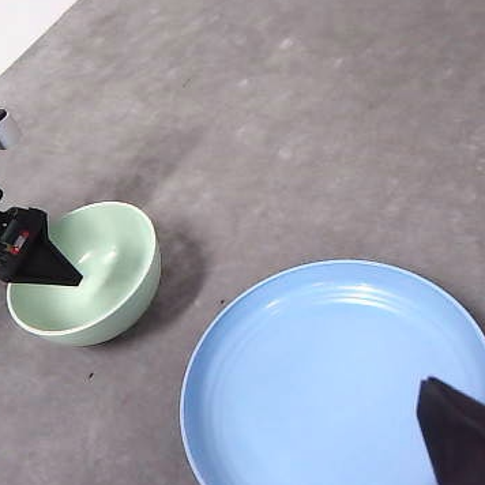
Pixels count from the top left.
In this frame, does nudging the gripper right put more distance between it and the blue plate at (304, 443)?
[a] Yes [b] No
Answer: b
where is the blue plate at (304, 443) relative to the green bowl at (106, 239) in camera left/right, up/down, forward/back terms?
[a] 14.9 cm to the left, 13.4 cm up, 16.9 cm back [b] 14.9 cm to the right, 13.4 cm up, 16.9 cm back [c] 14.9 cm to the right, 13.4 cm down, 16.9 cm back [d] 14.9 cm to the left, 13.4 cm down, 16.9 cm back
Answer: c
